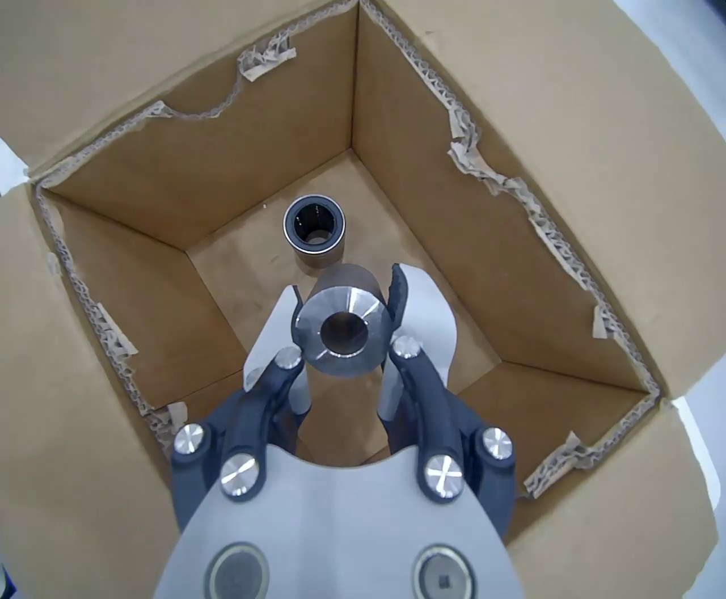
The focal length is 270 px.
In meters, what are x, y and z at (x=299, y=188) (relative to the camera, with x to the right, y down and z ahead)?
(-0.059, -0.111, 0.295)

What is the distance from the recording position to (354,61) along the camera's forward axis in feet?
0.64

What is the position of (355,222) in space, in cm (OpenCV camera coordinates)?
(0.2, -7.2, 29.2)

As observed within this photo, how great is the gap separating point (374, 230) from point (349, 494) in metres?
0.26

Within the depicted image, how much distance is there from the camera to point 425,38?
14.5 cm

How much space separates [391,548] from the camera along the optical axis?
48 millimetres

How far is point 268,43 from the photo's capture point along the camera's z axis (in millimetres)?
152

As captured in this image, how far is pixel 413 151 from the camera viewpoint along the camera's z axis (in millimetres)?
203

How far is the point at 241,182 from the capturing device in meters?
0.24

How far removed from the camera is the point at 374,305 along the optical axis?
0.322ft

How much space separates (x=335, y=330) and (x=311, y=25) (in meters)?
0.18

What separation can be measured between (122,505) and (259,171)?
248 mm

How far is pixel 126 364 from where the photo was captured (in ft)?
0.43

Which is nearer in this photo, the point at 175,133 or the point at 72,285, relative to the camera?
the point at 72,285

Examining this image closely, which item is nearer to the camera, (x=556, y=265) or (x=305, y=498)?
(x=305, y=498)

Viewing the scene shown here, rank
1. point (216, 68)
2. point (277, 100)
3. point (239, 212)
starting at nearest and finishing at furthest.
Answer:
1. point (216, 68)
2. point (277, 100)
3. point (239, 212)

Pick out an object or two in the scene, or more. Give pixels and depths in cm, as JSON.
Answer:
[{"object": "dark bearing", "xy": [313, 229], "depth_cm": 26.6}, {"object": "steel sleeve", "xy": [345, 334], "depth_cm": 10.3}, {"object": "open cardboard box", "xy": [171, 142], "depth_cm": 16.7}]

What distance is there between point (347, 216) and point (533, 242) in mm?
187
